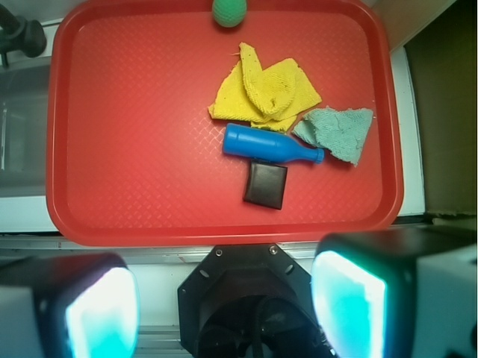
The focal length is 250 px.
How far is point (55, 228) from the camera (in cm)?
28.3
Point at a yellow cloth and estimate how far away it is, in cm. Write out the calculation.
Position in the image: (267, 98)
Edges: (225, 79), (309, 107)
Span in pixels = √((309 - 225)² + (107 - 79)²) = 89 px
Real span ≈ 10.6 cm
Depth = focal length × real span / span in pixels = 250 × 10.6 / 89 = 29.8 cm
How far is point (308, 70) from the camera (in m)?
0.298
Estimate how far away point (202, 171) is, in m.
0.288
